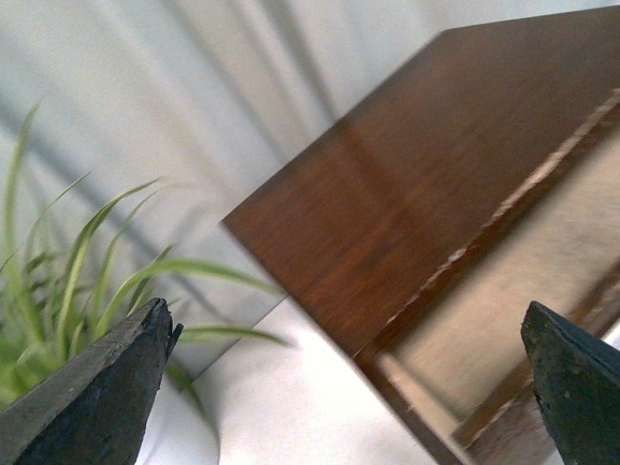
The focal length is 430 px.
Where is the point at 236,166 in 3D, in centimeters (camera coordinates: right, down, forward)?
(-8.9, -7.9, 52.0)

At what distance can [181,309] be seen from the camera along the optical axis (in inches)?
21.82

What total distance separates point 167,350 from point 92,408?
1.18 inches

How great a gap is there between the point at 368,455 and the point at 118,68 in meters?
0.452

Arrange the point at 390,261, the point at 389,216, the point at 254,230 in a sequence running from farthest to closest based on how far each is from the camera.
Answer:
the point at 254,230
the point at 389,216
the point at 390,261

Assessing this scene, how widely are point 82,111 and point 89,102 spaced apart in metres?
0.011

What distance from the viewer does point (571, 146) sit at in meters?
0.257

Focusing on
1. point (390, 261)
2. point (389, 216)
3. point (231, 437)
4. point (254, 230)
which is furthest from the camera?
point (231, 437)

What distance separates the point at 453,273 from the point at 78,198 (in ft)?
1.271

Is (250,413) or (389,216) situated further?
(250,413)

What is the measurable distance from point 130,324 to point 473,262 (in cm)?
21.0

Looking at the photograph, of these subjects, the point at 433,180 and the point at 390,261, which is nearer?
the point at 390,261

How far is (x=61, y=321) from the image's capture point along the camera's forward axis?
1.313ft

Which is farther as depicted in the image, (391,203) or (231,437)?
(231,437)

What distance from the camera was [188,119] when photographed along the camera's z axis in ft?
1.547

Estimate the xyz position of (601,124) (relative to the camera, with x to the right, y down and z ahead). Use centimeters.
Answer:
(18.0, -6.7, 26.7)

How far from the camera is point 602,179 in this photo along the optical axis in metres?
0.294

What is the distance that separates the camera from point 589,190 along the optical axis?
0.957ft

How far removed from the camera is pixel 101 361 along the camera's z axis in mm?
73

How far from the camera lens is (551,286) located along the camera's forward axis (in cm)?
26.5

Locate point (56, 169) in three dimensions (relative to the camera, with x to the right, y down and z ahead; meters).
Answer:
(-0.257, -0.064, 0.426)

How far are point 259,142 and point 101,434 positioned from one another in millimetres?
472

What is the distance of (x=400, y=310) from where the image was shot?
23.8cm
